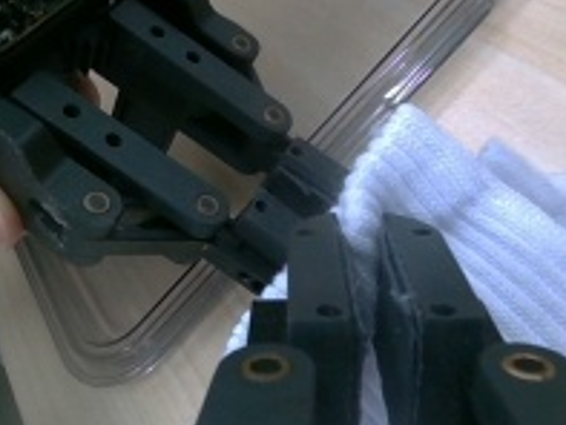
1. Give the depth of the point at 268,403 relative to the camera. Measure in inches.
Approximately 2.4 inches.
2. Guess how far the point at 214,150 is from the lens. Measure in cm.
I'd say 18.1 centimetres.
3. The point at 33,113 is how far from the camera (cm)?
Roughly 12.6 centimetres.
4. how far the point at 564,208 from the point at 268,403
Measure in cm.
The distance is about 8.0 centimetres.
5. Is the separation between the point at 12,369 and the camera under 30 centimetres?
yes
